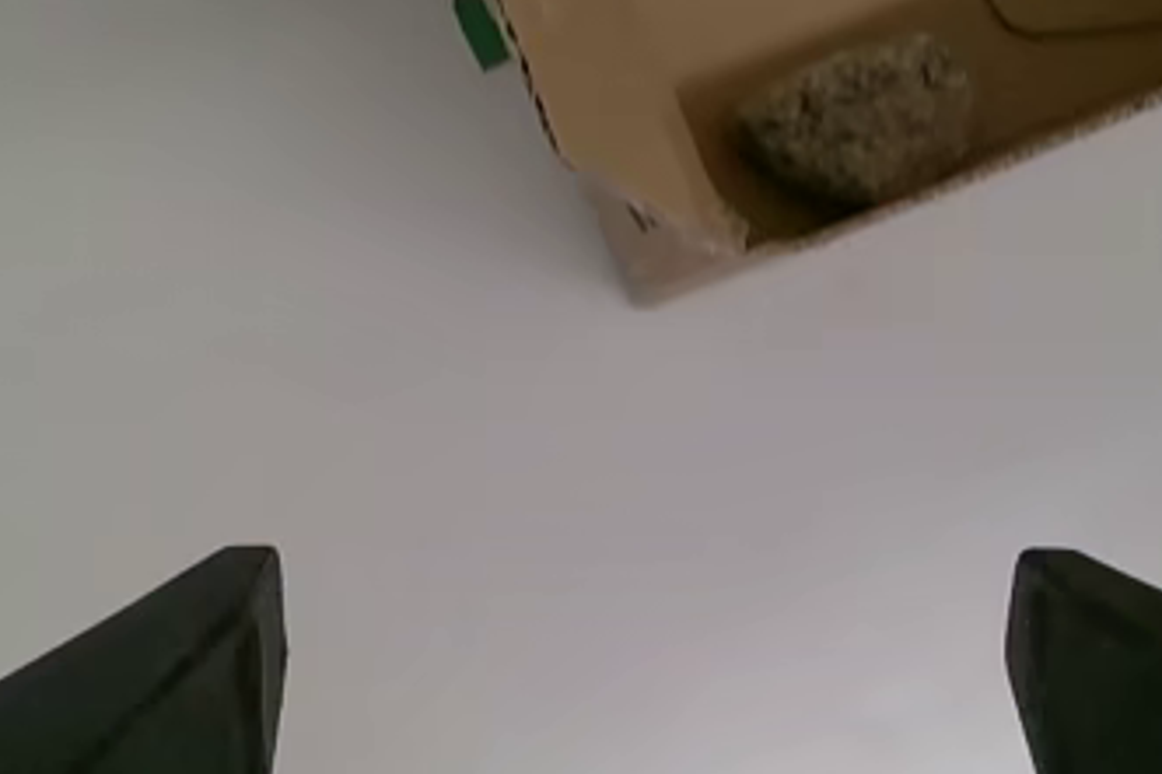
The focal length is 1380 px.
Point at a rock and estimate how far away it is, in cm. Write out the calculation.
Location: (873, 124)
Edge pixels: (764, 170), (969, 82)
Span in pixels = √((969 − 764)² + (170 − 82)²) = 223 px
Physical span ≈ 6.2 cm
Depth = focal length × physical span / span in pixels = 1380 × 6.2 / 223 = 38.4 cm
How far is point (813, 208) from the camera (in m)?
0.395
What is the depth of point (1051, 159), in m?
0.411
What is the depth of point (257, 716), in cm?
9.8
